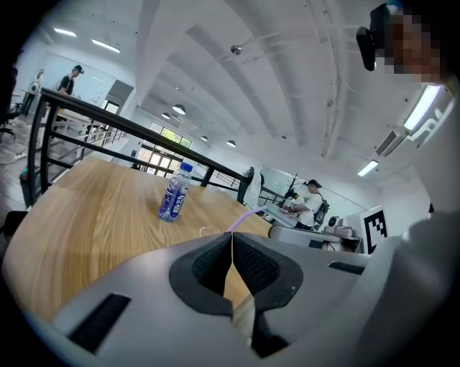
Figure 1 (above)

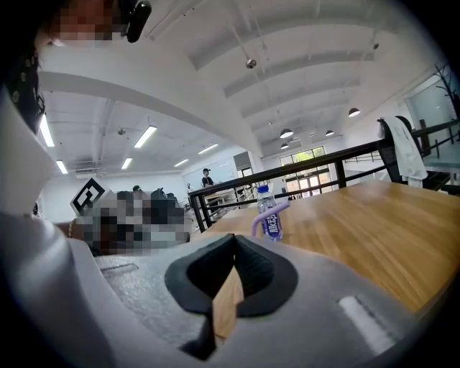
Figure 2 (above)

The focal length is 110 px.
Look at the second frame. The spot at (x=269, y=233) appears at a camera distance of 0.36 m.
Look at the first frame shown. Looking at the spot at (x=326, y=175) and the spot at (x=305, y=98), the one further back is the spot at (x=326, y=175).
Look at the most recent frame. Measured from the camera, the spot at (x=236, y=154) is 6.03 m away.
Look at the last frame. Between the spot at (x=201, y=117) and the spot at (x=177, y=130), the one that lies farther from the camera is the spot at (x=177, y=130).
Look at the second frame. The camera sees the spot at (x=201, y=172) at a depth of 6.16 m.
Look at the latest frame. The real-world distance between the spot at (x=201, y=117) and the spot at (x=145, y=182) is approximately 5.75 m.
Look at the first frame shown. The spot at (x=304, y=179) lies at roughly 4.40 m from the camera.
